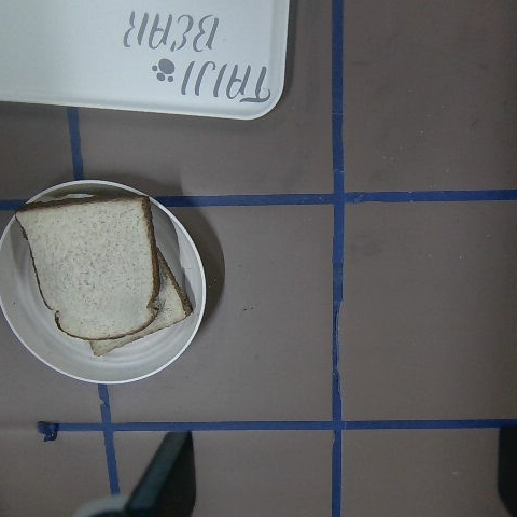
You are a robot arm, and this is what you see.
1. Moving forward 50 cm along where it's aimed, does the hand stay short of the bread @ (92,245)?
No
2. can u tell if the bread @ (92,245) is left or right of gripper
left
